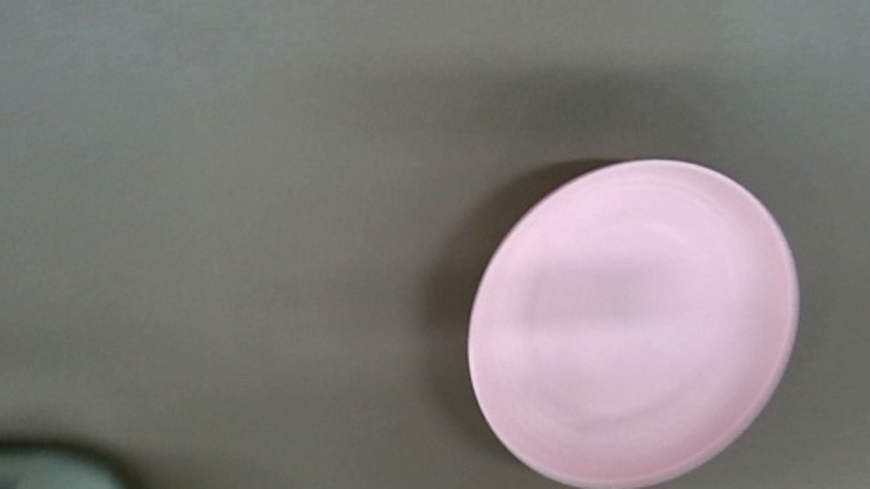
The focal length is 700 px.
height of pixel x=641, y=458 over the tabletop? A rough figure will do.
Its height is 19 millimetres.
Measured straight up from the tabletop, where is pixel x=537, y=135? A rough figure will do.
Its height is 0 millimetres.
